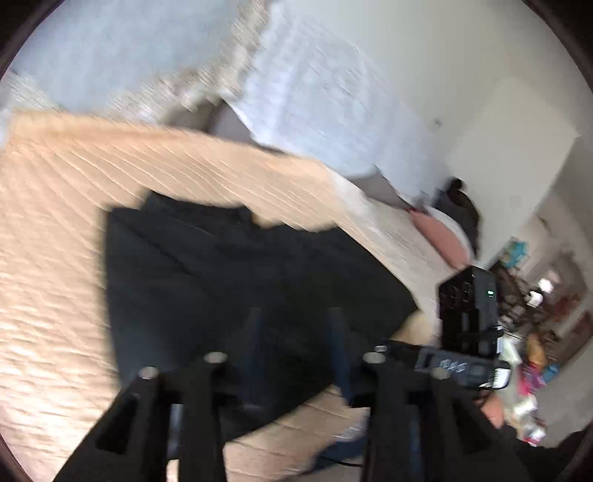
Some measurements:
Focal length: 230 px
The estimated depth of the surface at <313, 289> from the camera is 325 millimeters.
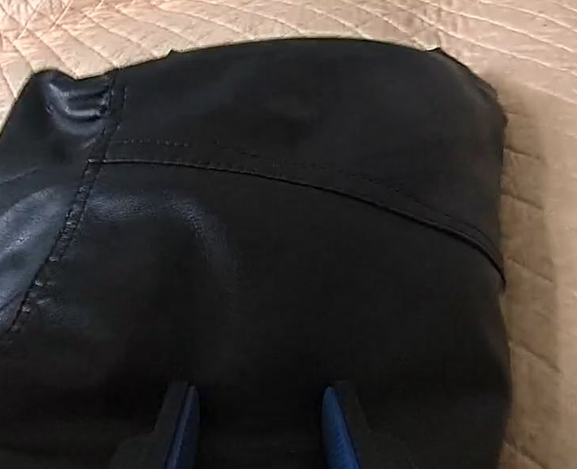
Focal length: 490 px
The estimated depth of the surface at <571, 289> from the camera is 168 millimeters.
